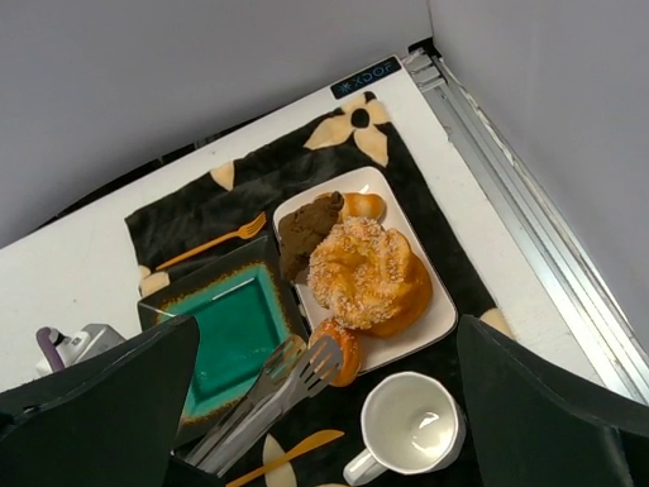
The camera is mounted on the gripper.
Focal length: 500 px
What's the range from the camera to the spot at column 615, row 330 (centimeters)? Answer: about 51.8 centimeters
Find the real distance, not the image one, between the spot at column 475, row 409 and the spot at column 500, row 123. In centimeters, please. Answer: about 61.1 centimeters
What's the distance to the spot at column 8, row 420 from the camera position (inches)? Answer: about 2.8 inches
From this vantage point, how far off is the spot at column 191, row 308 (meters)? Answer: about 0.655 meters
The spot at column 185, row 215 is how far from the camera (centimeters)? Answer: about 73.7 centimeters
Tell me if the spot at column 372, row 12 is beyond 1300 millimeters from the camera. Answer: nope
